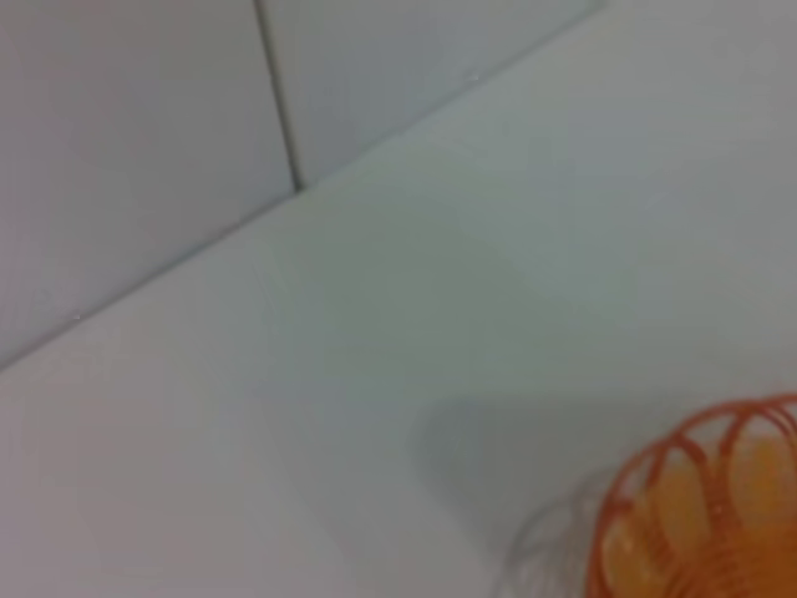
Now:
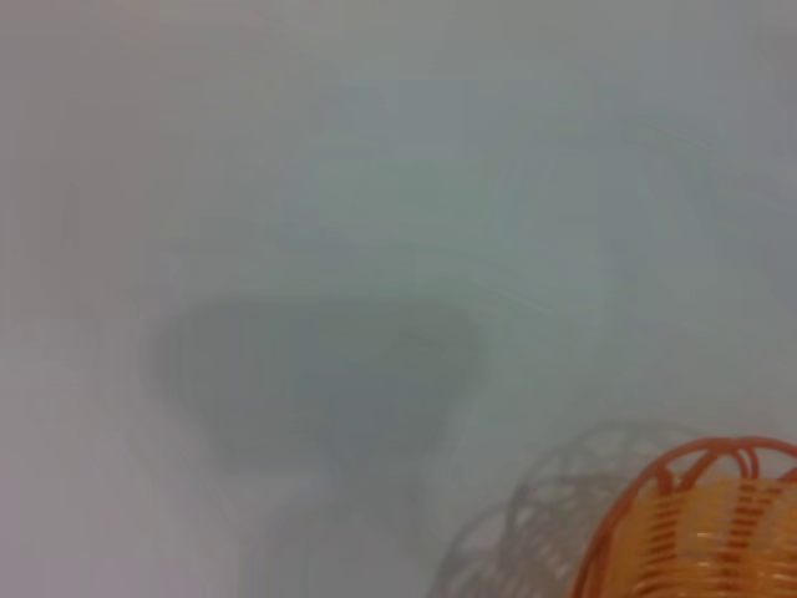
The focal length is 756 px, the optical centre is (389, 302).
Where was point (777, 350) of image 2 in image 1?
out of view
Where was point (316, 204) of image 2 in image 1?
[628, 305]
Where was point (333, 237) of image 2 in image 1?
[651, 331]
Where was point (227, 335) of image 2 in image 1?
[584, 434]
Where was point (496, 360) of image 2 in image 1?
out of view
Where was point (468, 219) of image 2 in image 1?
[776, 291]
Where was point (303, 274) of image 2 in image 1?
[633, 370]
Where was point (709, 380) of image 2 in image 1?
out of view
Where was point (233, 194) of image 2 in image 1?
[554, 311]
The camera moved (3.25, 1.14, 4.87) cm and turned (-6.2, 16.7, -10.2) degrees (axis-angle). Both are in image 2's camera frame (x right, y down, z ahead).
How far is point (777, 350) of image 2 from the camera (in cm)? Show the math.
Match in image 1: out of view, so can't triangulate
Estimated depth ≈ 30.1 cm
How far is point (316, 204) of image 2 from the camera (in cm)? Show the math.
Match in image 1: (628, 305)
Lens distortion: small
With the camera's turn undone = (628, 305) rotated by (6.2, -16.7, 10.2) degrees = (404, 246)
Shift in x = 404 − 316 = 88 px
Pixels from centre = 404 − 389 = 15 px
Depth = (focal length × move right − pixels from centre × move ahead) / shift = (756 × 3.25 − 15 × 4.87) / 88 = (2457 − 73.05) / 88 = 2383.95 / 88 = 27.1 cm
